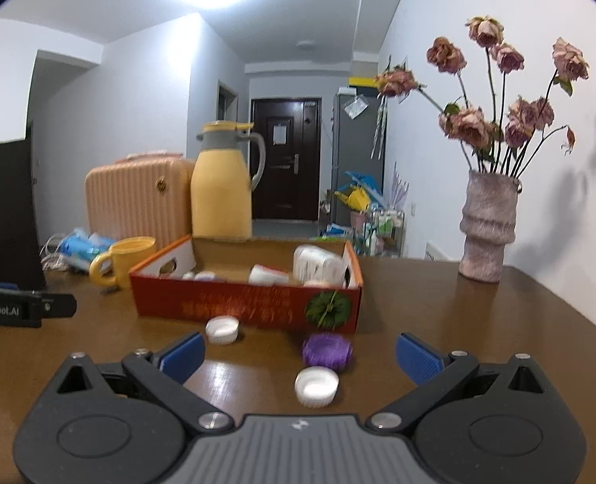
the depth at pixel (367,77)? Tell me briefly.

Pixel (367,77) has a depth from the camera of 331.9 cm.

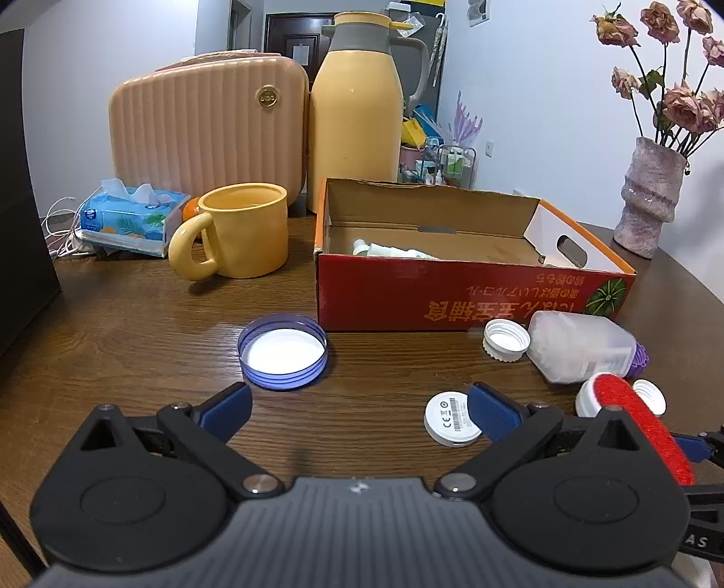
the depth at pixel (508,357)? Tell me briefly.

Pixel (508,357) has a depth from the camera of 25.3 cm.

